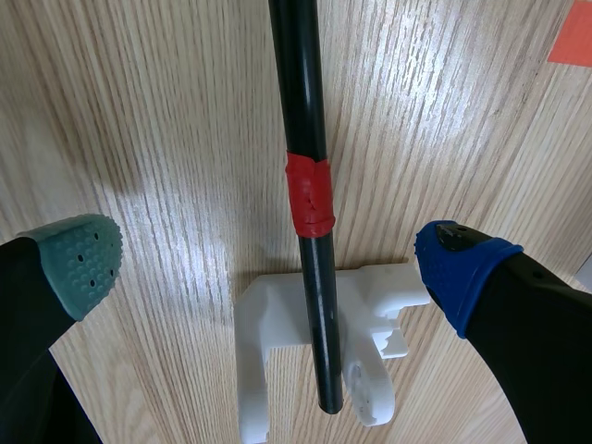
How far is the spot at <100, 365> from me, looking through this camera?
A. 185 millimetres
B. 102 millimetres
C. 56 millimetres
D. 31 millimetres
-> A
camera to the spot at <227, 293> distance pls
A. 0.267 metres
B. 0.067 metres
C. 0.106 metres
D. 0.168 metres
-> D
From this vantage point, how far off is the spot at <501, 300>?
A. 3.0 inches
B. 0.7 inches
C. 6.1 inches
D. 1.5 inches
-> A
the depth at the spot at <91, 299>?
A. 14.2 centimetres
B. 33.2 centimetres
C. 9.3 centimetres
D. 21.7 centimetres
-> C
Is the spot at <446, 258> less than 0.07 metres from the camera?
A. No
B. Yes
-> A
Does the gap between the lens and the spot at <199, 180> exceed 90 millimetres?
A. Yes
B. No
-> A
